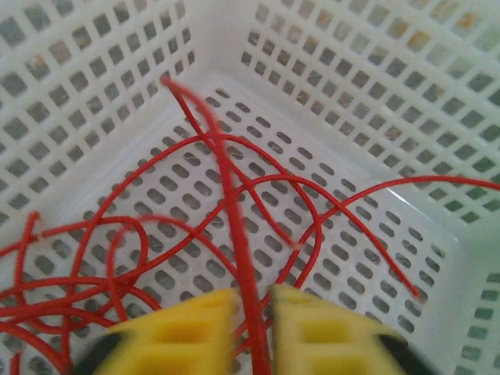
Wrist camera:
Prompt: How far forward of the tool tip is the white basket @ (351, 63), along the tool axis?
Response: around 10.0 cm

Prompt: Would the tool's pointing direction hit within 5 cm of the white basket @ (351, 63)? Answer yes or no.
Response: no

